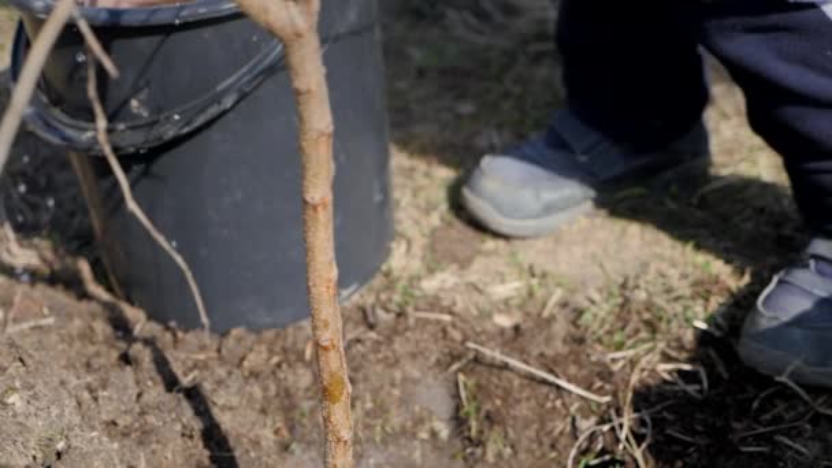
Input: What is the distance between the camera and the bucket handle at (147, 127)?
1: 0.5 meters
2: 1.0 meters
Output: 2: 1.0 meters
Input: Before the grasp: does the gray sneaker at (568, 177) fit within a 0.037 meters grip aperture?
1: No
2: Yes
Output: 1: No
